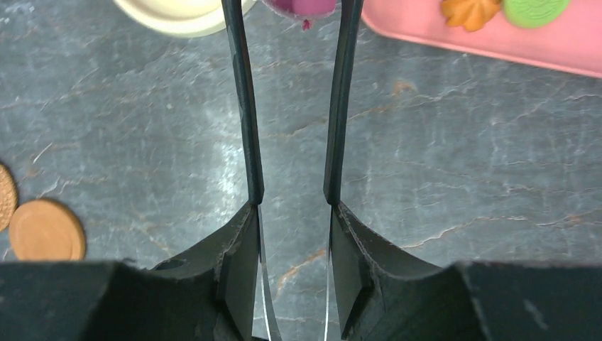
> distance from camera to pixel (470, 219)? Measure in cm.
around 26.6 cm
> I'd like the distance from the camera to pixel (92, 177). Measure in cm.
around 31.6 cm
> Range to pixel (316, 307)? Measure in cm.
around 30.3 cm
